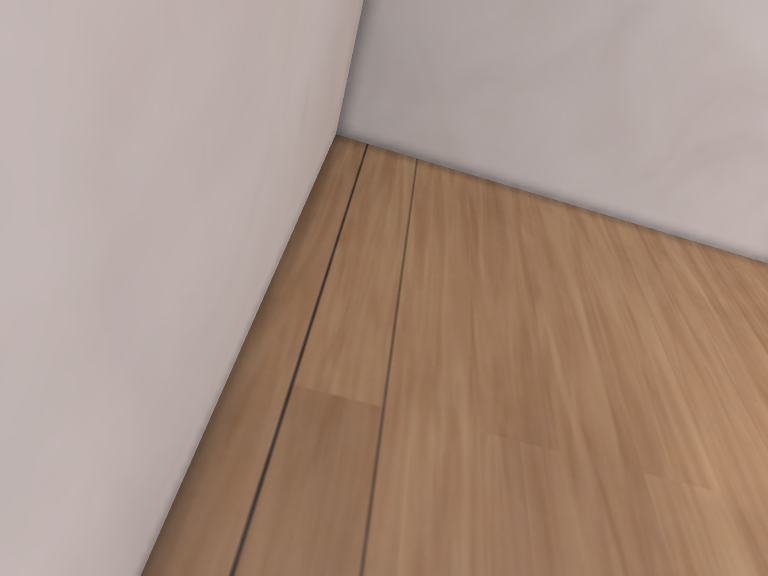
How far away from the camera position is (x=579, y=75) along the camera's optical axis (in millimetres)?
1176

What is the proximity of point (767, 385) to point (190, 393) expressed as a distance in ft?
3.66

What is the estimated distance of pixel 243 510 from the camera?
586 millimetres

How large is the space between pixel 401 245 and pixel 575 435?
19.36 inches

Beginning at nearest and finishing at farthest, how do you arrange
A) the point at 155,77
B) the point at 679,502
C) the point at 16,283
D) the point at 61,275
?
the point at 16,283 < the point at 61,275 < the point at 155,77 < the point at 679,502

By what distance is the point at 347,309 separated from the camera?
2.856ft

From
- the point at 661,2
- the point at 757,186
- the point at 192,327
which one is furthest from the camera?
the point at 757,186

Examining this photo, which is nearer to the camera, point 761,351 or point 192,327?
point 192,327

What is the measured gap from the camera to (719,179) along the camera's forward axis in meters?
1.30

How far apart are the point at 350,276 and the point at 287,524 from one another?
1.518ft

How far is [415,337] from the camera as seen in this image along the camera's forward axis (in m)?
0.86

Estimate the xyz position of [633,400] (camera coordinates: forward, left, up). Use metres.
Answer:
(0.889, -0.445, -0.201)

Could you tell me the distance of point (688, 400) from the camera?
927 millimetres

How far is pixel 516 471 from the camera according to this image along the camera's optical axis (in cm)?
72.0

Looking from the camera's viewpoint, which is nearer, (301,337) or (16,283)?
(16,283)

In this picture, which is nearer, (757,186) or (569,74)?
(569,74)

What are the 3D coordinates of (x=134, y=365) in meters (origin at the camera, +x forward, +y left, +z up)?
(0.336, 0.169, -0.052)

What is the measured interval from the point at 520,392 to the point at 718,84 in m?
0.91

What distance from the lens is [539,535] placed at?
2.159 feet

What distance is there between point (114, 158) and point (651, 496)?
2.714 feet

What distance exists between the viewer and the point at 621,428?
2.734ft

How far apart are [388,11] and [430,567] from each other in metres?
1.10

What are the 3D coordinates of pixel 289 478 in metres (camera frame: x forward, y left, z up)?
(0.627, 0.119, -0.240)
